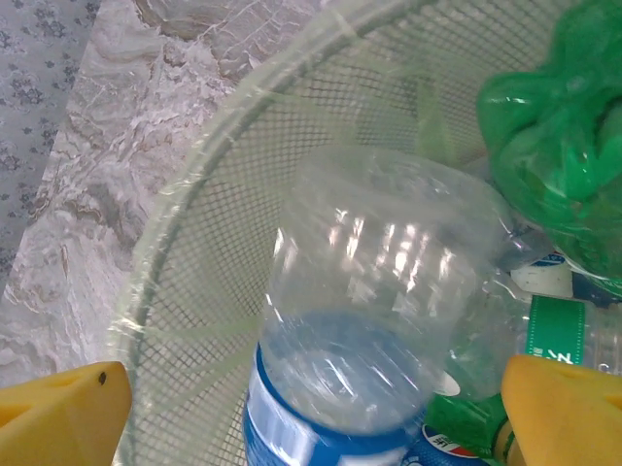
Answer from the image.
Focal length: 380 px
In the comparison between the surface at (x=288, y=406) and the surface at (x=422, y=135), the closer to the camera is the surface at (x=288, y=406).
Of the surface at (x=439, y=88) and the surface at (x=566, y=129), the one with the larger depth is the surface at (x=439, y=88).
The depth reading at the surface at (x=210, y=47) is 50.8cm.
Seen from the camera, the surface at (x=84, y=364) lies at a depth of 52.3cm.
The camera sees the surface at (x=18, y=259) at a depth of 60.5cm.
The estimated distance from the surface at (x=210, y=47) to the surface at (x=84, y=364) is 47.0cm.
